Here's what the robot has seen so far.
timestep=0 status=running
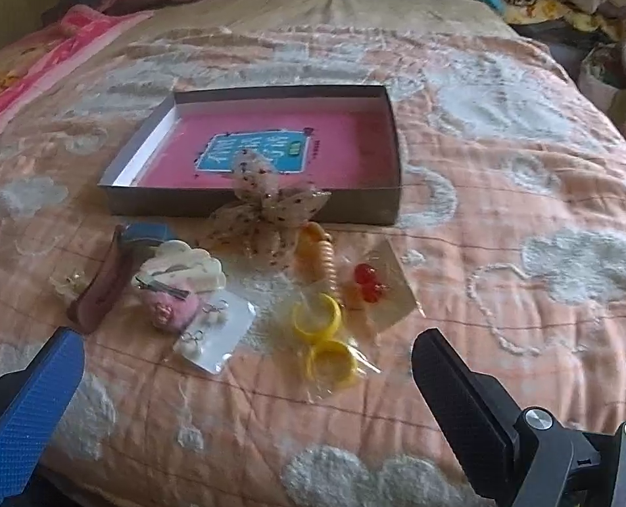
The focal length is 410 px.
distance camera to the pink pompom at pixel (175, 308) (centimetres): 28
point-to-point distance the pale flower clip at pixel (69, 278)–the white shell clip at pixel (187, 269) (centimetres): 11
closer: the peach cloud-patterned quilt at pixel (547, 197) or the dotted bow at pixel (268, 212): dotted bow
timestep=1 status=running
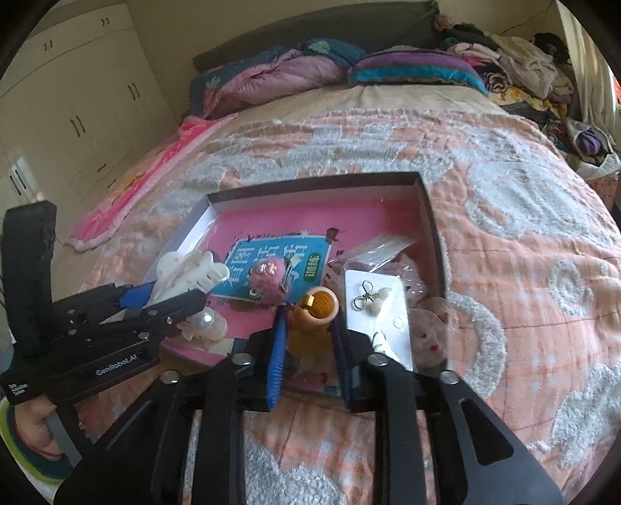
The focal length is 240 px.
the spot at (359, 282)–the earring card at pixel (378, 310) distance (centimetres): 2
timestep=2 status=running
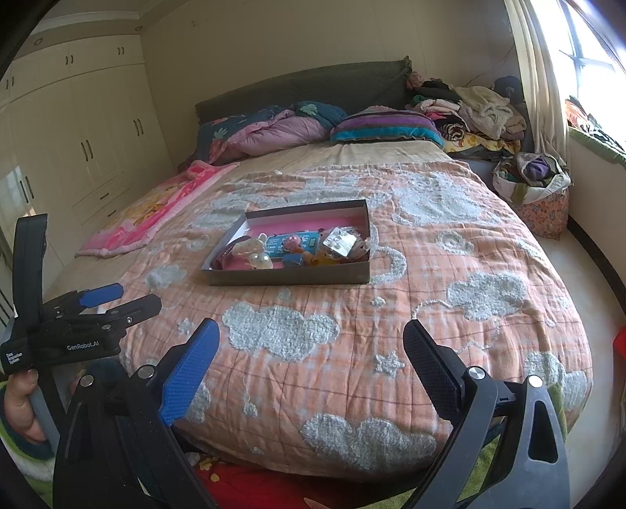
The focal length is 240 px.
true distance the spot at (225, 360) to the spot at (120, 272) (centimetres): 55
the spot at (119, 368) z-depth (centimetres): 31
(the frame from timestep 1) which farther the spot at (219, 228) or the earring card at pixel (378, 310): spot at (219, 228)
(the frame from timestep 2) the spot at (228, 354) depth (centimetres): 30
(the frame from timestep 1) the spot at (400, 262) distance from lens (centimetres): 17
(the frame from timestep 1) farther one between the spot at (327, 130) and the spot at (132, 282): spot at (327, 130)
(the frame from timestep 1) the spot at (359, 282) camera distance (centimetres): 14
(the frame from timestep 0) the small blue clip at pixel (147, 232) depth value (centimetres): 33
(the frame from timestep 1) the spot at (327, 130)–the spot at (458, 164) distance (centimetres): 30
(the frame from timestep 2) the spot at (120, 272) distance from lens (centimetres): 57
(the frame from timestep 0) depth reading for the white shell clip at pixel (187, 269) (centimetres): 32
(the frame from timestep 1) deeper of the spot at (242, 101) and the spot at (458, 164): spot at (242, 101)
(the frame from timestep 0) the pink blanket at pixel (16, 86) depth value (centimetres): 71
